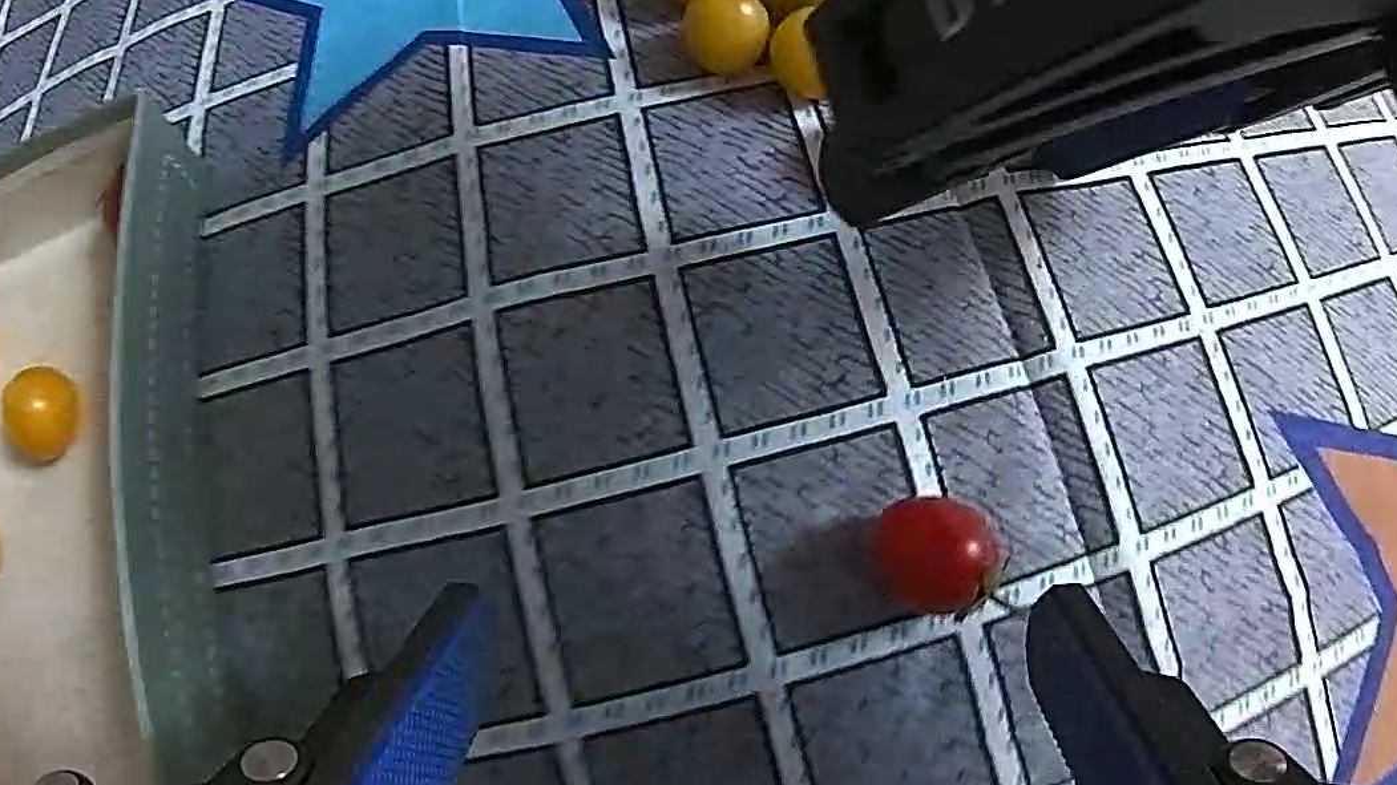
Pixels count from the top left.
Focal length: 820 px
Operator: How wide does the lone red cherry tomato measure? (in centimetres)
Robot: That'd be about 2.3 centimeters.
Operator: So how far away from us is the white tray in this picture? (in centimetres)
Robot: It's roughly 13.5 centimeters from the lens.
